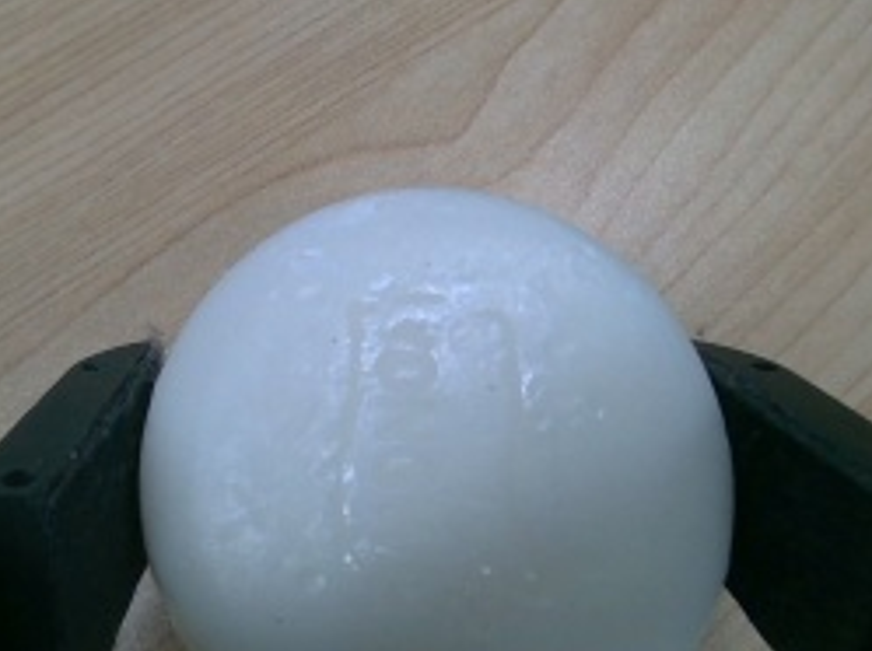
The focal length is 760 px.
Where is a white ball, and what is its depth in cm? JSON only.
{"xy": [436, 477], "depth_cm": 6.8}
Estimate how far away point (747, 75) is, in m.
0.129
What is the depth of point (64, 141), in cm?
12.7
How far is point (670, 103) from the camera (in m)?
0.128
